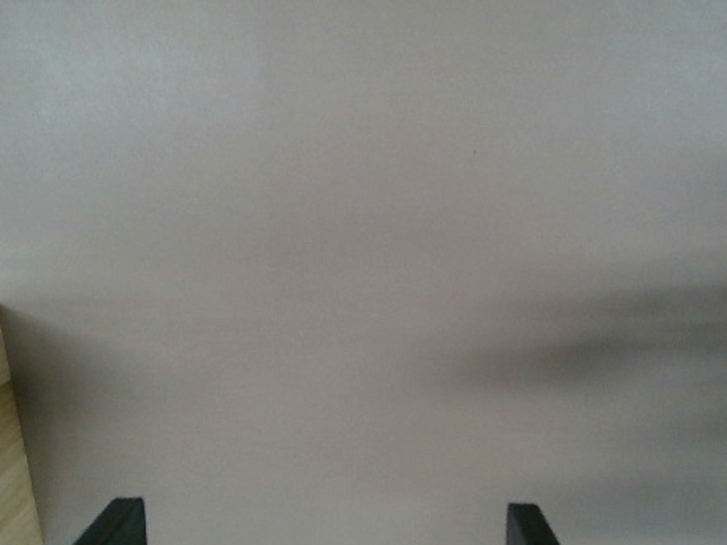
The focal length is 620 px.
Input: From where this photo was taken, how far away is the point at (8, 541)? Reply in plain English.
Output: The z-distance from the camera to the point at (8, 541) is 55.6 cm.
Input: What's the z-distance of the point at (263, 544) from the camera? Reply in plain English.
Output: From the lens, the point at (263, 544) is about 60.0 cm away.
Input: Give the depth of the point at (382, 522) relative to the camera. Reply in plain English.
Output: The point at (382, 522) sits 59.0 cm from the camera.
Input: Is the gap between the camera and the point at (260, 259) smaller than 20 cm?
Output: No.
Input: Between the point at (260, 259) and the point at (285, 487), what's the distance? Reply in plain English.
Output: The distance separating the point at (260, 259) and the point at (285, 487) is roughly 22.4 cm.
